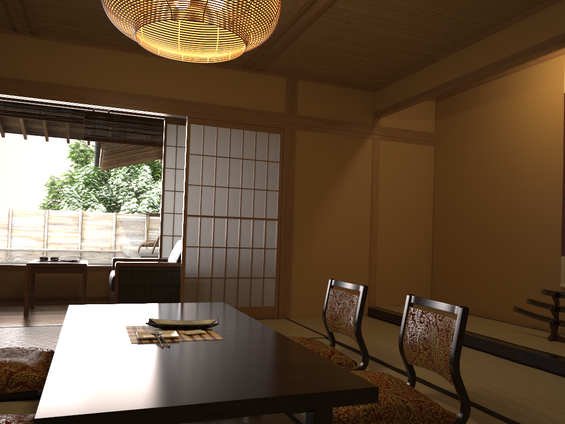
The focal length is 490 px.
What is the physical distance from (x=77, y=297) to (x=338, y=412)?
4.67m

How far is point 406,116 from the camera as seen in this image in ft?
18.2

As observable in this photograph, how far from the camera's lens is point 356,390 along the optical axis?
1.54 metres

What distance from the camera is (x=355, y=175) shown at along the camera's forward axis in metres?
5.30

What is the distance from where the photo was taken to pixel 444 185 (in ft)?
18.1

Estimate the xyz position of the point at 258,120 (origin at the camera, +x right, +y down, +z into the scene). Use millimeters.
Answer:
(-240, -1018, 4898)

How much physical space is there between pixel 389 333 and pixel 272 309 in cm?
121

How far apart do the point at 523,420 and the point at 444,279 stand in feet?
10.5

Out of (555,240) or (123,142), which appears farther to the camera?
(123,142)

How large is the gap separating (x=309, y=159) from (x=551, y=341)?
2.73m

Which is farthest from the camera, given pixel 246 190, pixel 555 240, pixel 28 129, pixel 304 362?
pixel 246 190

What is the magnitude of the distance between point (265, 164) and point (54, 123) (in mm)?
3497

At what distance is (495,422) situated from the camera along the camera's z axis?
7.47 ft

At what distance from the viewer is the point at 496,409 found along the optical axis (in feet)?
8.04

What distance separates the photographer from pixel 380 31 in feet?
12.9

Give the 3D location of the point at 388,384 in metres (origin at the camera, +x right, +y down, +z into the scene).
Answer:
(0.49, 0.75, 2.27)

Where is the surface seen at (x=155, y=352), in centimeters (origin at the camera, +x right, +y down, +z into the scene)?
(-50, 51, 193)

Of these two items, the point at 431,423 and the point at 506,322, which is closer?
the point at 431,423

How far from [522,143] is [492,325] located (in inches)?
66.7

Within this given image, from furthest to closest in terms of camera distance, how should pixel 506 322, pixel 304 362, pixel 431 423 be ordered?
pixel 506 322 > pixel 431 423 > pixel 304 362

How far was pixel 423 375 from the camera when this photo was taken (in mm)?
3030

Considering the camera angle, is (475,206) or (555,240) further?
(475,206)

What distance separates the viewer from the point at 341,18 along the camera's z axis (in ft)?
12.2
